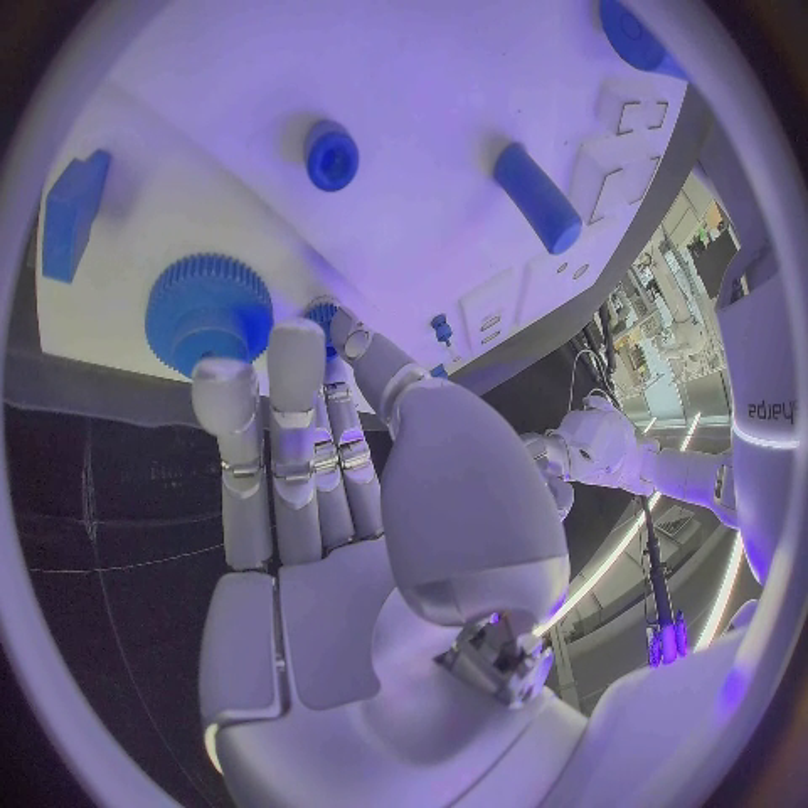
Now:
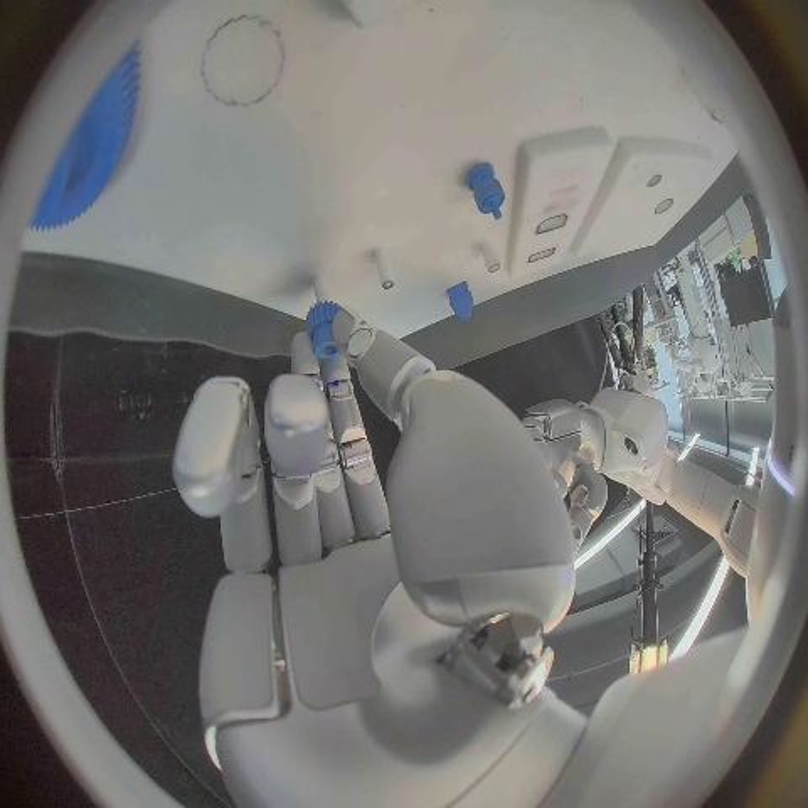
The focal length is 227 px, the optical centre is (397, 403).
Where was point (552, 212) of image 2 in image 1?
[489, 318]
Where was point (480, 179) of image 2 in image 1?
[437, 326]
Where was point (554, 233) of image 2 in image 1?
[494, 325]
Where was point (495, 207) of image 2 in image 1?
[448, 337]
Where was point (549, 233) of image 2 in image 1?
[491, 327]
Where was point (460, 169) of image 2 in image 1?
[425, 320]
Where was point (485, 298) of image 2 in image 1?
[456, 369]
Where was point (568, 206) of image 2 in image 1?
[498, 312]
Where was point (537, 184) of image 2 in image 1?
[472, 313]
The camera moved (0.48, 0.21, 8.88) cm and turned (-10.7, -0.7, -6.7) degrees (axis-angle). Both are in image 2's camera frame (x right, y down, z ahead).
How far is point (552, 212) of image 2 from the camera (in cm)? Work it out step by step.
In image 1: (489, 318)
Lens distortion: too large to triangulate
Depth ≈ 10.2 cm
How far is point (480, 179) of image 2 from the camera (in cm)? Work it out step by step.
In image 1: (437, 326)
Lens distortion: too large to triangulate
Depth ≈ 8.2 cm
